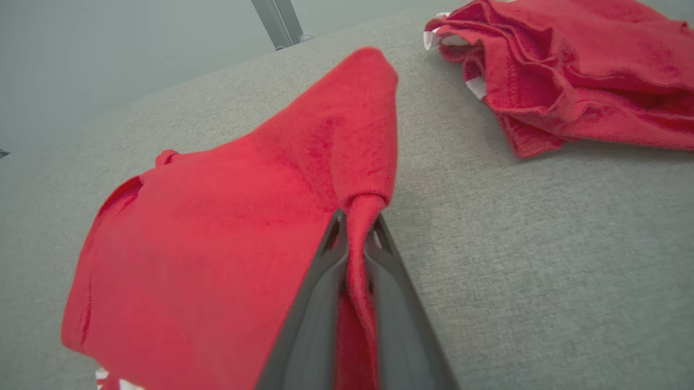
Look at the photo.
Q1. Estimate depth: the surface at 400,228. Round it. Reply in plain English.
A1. Relative to the camera, the surface at 400,228 sits at a depth of 16 cm.

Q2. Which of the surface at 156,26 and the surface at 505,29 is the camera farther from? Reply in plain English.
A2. Seen from the camera, of the surface at 156,26 and the surface at 505,29 the further one is the surface at 156,26.

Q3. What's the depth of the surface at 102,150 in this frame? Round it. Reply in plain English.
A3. The surface at 102,150 has a depth from the camera of 29 cm.

